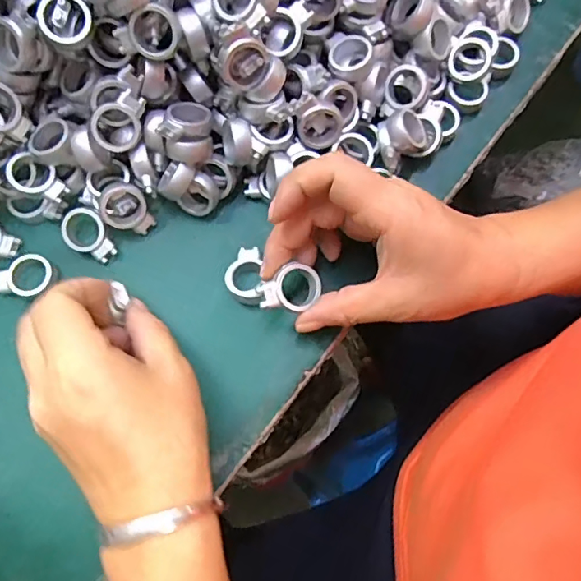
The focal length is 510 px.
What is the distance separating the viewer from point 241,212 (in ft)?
1.032

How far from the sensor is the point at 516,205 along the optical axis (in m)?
0.903

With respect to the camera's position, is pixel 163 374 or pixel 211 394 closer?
pixel 163 374

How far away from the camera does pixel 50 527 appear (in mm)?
262

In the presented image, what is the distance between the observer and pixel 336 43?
0.300m

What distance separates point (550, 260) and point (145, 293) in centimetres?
22.4

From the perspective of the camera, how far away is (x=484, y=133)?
0.326 meters

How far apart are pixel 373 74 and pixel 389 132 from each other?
37mm

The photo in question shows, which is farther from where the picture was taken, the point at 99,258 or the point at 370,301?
the point at 99,258

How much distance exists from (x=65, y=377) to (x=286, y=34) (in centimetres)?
21.6

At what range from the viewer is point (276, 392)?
0.285 m

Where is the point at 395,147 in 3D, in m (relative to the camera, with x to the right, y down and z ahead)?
(0.061, -0.083, 0.296)

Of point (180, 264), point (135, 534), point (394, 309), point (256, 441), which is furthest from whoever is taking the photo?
point (180, 264)

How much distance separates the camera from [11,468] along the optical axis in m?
0.273

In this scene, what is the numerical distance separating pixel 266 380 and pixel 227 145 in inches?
5.39

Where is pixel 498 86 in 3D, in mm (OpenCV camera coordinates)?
(136, -133, 332)

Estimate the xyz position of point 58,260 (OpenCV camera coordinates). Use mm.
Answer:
(-138, -18, 303)

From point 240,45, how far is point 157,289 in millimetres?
143

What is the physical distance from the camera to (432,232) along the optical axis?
0.235 m

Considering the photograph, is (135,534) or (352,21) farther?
(352,21)

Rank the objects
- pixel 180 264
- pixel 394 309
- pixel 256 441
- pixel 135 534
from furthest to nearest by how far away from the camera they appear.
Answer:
pixel 180 264
pixel 256 441
pixel 394 309
pixel 135 534

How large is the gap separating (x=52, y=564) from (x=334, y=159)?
246 mm

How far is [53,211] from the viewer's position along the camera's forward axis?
1.005ft
